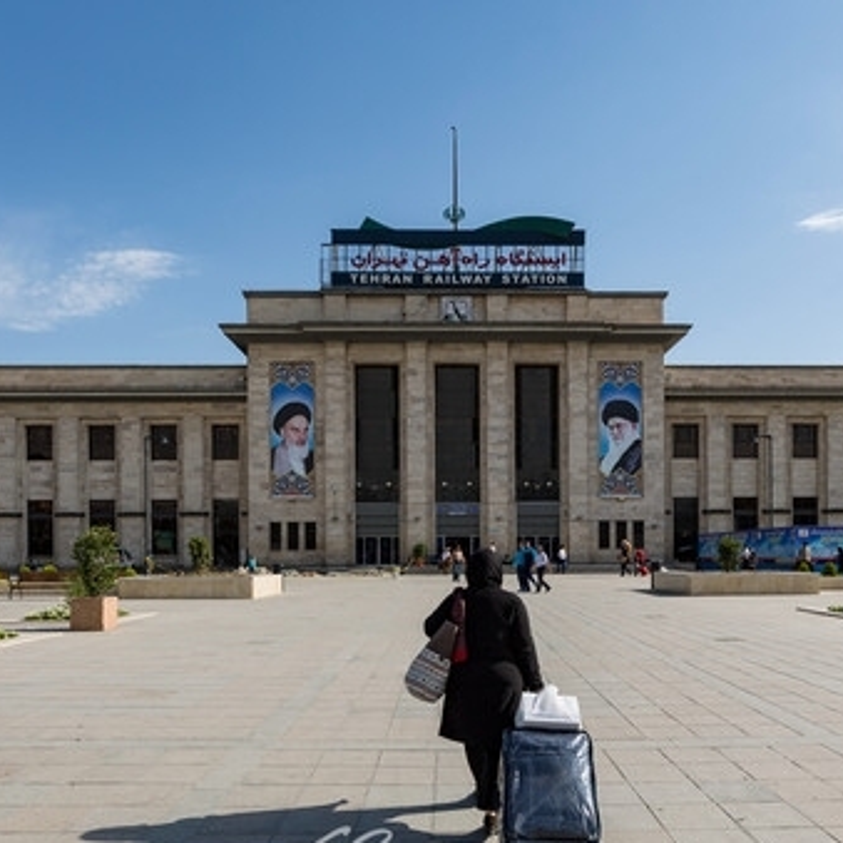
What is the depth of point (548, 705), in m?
6.188
